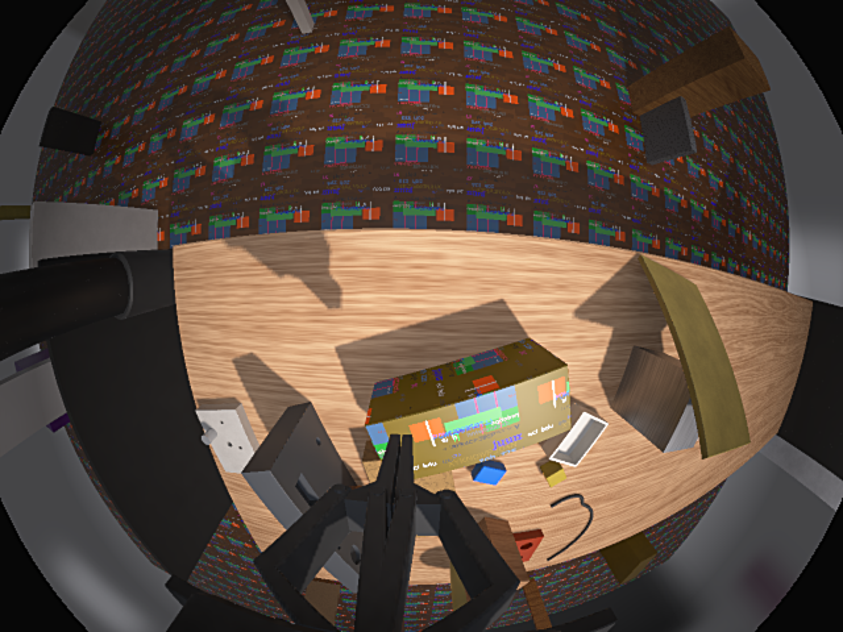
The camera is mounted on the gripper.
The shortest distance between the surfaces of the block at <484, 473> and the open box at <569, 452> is 5.1 centimeters.
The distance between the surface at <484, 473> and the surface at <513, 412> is 13.6 centimeters.
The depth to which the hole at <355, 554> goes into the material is 0.5 centimeters.
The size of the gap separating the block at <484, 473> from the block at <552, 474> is 5.5 centimeters.
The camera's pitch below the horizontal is 78 degrees.
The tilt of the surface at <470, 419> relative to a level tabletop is 0 degrees.
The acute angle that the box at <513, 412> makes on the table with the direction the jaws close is 17 degrees.
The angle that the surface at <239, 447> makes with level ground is 1 degree.
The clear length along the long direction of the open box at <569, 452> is 6.3 centimeters.
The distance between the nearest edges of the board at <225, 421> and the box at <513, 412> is 16.6 centimeters.
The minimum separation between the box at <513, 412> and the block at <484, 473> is 6.6 centimeters.
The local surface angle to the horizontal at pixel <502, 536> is 90 degrees.
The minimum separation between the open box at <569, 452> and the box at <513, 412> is 5.7 centimeters.
